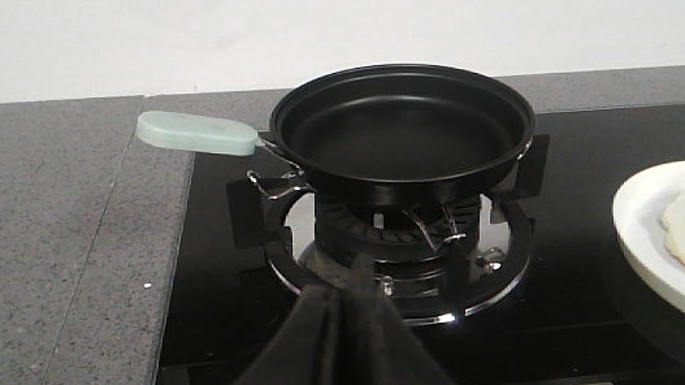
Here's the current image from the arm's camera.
Laying a cloth over one half of the frame, left or right, which half leaves the pale green handle covered?
Left.
If the image were cropped to keep only x >= width / 2, would the pale green handle be cut out?
Yes.
Of two statements, 'the plate at (640, 202) is left of the centre' and 'the plate at (640, 202) is right of the centre', which is false, the second or the first?
The first.
